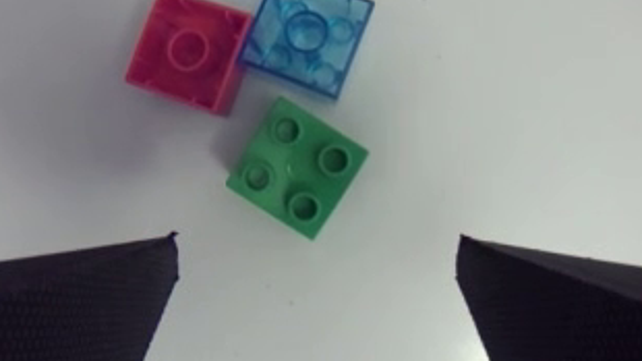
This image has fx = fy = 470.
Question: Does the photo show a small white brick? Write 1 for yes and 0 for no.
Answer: 0

Question: Camera distance of the red brick? Round it.
Answer: 14 cm

Question: Give your best guess for how wide the green brick is. Round it.
Answer: 3 cm

Question: Where in the image can you see the blue brick?
Answer: (309, 32)

